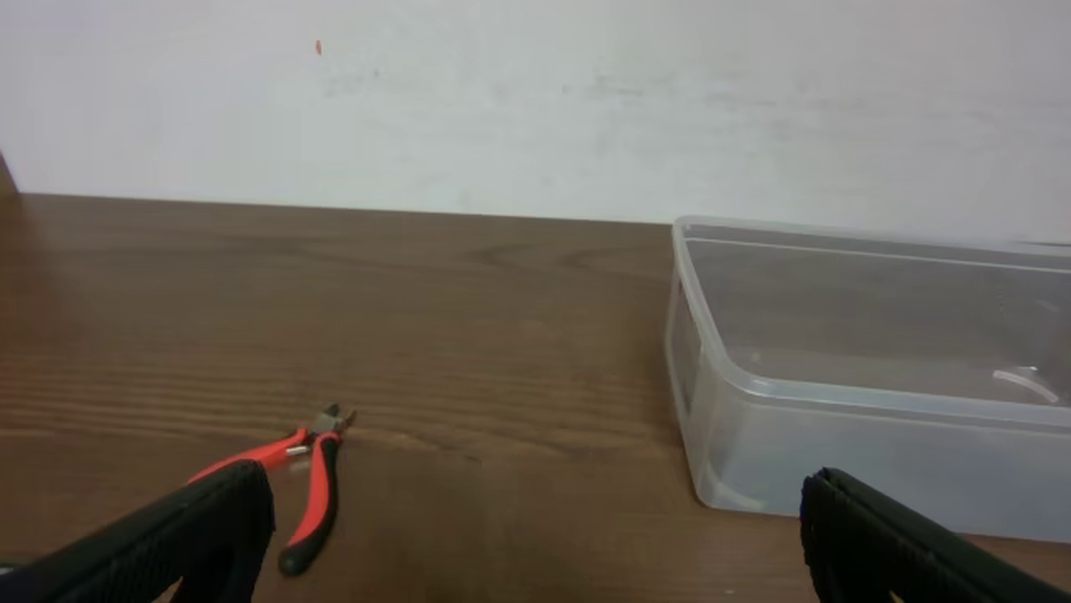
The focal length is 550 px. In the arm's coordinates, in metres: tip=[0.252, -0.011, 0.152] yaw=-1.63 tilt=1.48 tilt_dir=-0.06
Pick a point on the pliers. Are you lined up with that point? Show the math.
Pliers: at (318, 438)
Spot straight below the gripper: below the image
Error right in the image ≈ -0.115 m
Error up in the image ≈ 0.156 m
Image right, in the arm's axes = (cos(yaw), sin(yaw)) = (cos(-1.63), sin(-1.63)) = (-0.059, -0.998)
Image up, in the arm's axes = (-sin(yaw), cos(yaw)) = (0.998, -0.059)
Move = error right × image right + error up × image up = -0.115 × (-0.059, -0.998) + 0.156 × (0.998, -0.059) = (0.162, 0.106) m
New position = tip + move = (0.252, -0.011) + (0.162, 0.106) = (0.414, 0.095) m
Distance to move = √(0.162² + 0.106²) = 0.194 m
Lined up (within 0.02 m)? 0.194 ≥ 0.02, so no
